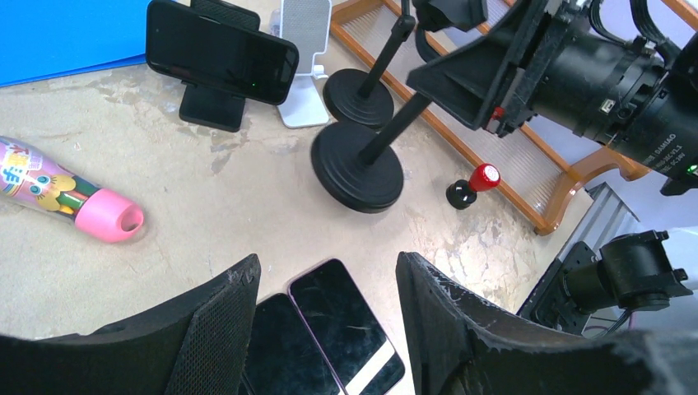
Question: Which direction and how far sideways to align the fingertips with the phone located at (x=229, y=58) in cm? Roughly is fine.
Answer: 12 to the left

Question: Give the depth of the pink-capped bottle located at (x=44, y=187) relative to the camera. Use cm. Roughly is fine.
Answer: 29

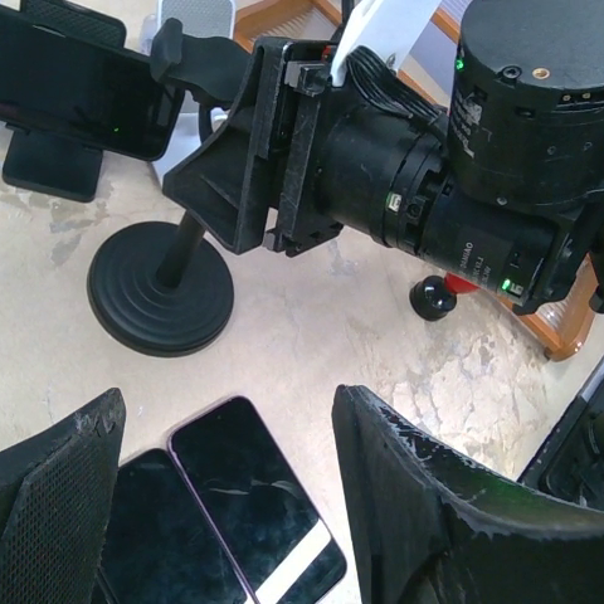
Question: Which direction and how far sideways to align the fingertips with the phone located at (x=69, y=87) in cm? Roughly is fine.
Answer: 13 to the left

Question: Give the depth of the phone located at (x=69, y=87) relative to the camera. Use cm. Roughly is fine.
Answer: 37

